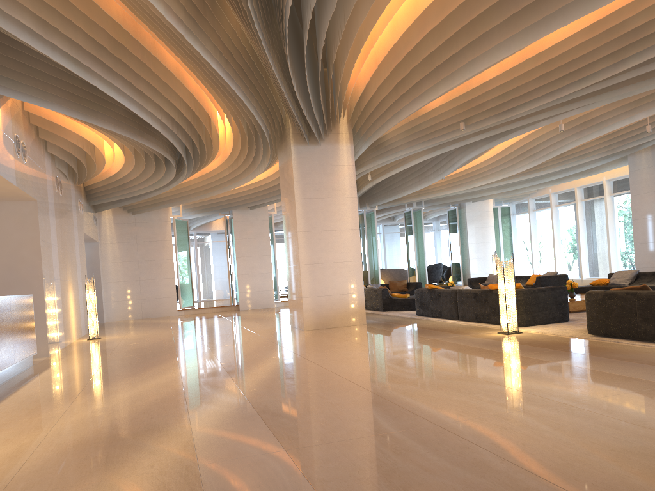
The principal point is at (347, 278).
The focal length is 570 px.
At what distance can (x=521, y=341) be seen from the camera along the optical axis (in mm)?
7251

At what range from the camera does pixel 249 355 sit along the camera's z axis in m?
7.73

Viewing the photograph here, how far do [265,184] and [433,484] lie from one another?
49.8 feet

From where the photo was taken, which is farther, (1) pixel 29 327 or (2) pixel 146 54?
(1) pixel 29 327

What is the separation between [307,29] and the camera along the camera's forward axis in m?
5.94

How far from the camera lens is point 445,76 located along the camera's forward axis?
25.2ft

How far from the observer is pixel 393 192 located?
19341 millimetres

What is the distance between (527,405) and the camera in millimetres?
4016

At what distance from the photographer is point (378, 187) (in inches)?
768

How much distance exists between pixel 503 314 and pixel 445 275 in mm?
19215

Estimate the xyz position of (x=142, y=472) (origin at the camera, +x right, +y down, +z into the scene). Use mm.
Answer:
(-1135, 1079, 3154)

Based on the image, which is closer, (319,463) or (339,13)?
(319,463)

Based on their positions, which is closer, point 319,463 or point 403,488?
point 403,488

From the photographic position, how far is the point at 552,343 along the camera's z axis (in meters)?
6.84

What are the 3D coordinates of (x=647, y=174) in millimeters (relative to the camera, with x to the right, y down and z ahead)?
(7509, -2601, 14175)

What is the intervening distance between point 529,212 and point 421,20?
1707 centimetres

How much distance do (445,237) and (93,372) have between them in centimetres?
2456

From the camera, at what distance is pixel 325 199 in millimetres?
10910

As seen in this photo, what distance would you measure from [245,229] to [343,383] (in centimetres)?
1533

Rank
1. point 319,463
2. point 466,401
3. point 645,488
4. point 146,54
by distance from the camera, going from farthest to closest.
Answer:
point 146,54 > point 466,401 > point 319,463 > point 645,488

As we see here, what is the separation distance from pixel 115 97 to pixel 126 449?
535cm

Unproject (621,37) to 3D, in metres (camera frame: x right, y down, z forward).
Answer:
(3.52, -3.09, 7.29)

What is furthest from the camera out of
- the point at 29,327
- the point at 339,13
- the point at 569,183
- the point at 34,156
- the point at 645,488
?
the point at 569,183
